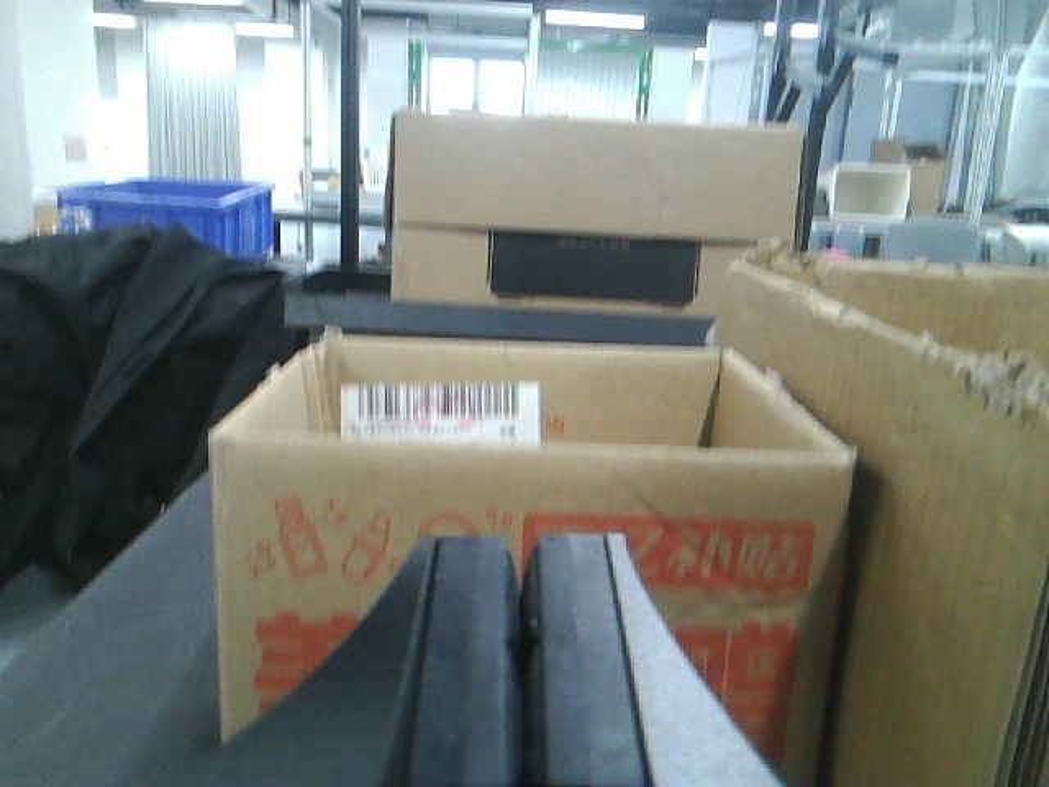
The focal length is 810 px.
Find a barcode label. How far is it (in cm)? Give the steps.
Position in the image: (440, 410)
Edges: (343, 412), (540, 412)
Span in pixels = 540 - 343 = 197 px
True span ≈ 9.6 cm
Distance = focal length * true span / span in pixels = 810 * 9.6 / 197 = 39.5 cm
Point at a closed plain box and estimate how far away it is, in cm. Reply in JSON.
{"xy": [592, 182], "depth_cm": 87.8}
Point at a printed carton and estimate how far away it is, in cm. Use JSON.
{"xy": [328, 476], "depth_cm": 25.3}
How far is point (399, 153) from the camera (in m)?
0.86
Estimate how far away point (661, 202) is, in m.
0.89
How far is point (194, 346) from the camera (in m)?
0.97
